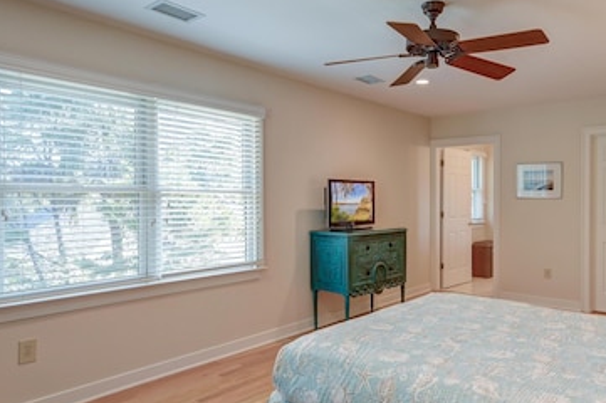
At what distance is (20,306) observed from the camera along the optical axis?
2793mm

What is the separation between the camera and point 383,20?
2.93 meters

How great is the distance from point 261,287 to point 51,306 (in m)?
1.63

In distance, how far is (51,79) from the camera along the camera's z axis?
293cm

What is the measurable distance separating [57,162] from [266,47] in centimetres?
161

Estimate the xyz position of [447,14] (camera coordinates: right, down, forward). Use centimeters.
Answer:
(88, -113, 279)

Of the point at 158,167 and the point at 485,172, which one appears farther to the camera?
the point at 485,172

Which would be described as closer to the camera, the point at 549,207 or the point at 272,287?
the point at 272,287

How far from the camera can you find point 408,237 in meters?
5.77

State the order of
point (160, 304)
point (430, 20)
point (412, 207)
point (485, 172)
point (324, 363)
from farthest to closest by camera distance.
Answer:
point (485, 172) → point (412, 207) → point (160, 304) → point (430, 20) → point (324, 363)

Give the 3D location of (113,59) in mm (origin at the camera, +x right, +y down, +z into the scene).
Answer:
(-1223, -926, 3214)

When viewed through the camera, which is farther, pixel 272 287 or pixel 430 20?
pixel 272 287

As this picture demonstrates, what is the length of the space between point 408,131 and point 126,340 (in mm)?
4039

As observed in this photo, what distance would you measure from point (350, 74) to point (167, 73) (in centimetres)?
157

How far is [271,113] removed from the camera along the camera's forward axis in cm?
417

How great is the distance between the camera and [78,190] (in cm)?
305

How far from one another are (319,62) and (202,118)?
105cm

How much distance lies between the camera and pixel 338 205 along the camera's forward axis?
456cm

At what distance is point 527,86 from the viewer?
446cm

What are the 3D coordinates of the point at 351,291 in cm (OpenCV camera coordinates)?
(46, 81, 422)

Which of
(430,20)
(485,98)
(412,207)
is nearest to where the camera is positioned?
(430,20)

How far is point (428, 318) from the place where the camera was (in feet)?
7.63

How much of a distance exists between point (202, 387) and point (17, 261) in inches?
53.6
